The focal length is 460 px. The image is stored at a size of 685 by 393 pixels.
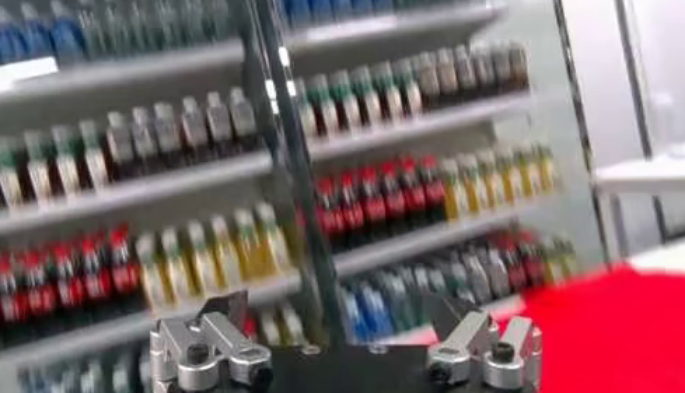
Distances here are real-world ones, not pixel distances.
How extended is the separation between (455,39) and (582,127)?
47.2cm

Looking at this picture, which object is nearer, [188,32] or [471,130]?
[188,32]

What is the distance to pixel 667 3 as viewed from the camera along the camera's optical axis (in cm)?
249.4

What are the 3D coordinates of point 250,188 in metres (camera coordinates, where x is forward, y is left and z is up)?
(1.300, 0.265, 0.024)

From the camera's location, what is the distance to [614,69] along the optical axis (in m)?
2.399

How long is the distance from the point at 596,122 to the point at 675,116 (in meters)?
0.541

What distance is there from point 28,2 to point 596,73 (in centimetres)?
242.3

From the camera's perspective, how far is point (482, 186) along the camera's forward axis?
1.234 meters

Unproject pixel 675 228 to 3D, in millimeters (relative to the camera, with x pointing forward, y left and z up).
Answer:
(2211, -1530, -147)

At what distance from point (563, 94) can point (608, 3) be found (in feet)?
3.742

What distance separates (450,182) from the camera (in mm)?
1225

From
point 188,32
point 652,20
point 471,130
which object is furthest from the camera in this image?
point 652,20

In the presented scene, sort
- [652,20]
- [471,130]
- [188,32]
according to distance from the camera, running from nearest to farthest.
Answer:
[188,32]
[471,130]
[652,20]

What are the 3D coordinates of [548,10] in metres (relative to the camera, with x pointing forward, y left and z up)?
(1.516, -0.663, 0.602)

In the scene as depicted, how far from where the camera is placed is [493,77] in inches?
53.53

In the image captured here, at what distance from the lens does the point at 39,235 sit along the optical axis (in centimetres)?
105.6

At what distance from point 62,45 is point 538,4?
4.677 feet

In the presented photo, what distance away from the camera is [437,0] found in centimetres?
142.2

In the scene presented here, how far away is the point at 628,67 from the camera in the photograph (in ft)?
7.844

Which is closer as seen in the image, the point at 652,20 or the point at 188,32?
the point at 188,32

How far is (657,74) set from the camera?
2.517 meters

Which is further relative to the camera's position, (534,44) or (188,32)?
(534,44)

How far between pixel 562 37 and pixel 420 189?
76.4cm
